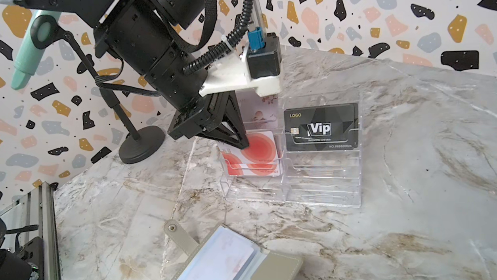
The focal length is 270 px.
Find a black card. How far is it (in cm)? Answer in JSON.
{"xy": [324, 128], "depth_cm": 31.9}
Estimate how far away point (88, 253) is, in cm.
45.2
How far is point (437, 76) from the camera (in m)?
0.455
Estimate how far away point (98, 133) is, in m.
0.715
